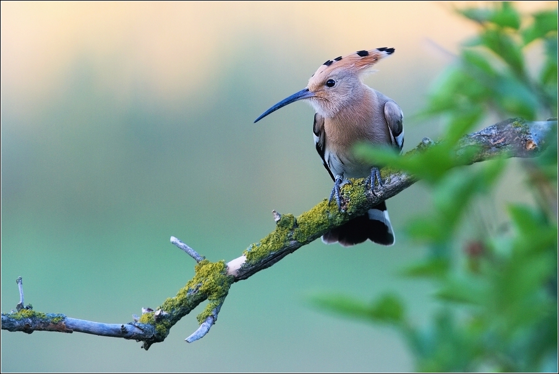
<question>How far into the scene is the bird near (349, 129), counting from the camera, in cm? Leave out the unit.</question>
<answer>72.4</answer>
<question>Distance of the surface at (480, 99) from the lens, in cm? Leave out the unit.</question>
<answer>36.3</answer>
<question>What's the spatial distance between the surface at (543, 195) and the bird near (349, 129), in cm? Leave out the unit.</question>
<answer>38.5</answer>
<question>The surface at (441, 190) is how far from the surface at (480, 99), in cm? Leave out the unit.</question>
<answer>5.4</answer>
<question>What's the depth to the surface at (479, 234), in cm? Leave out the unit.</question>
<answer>33.9</answer>
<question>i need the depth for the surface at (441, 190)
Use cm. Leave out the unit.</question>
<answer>33.1</answer>
